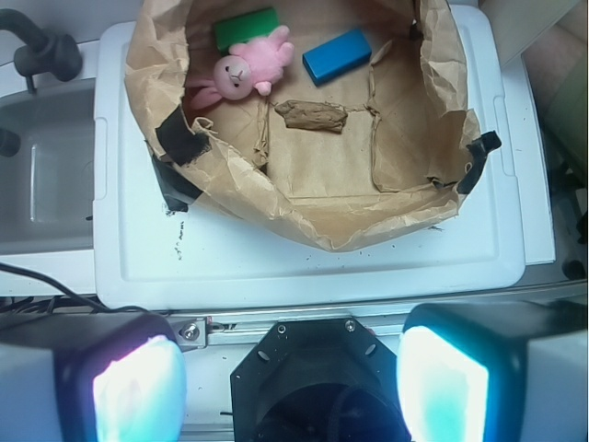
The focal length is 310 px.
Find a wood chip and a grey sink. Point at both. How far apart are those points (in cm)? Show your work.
Wood chip: at (311, 115), depth ~ 28.6 cm
Grey sink: at (46, 167), depth ~ 31.7 cm
Offset in the image plane ~ 28.9 cm
Depth offset = 31.7 - 28.6 = 3.1 cm
Total distance = sqrt(offset in the image plane**2 + depth offset**2) = sqrt(28.9**2 + 3.1**2) = 29.1 cm
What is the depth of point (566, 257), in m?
0.282
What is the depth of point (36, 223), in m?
0.310
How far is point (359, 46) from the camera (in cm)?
28.0
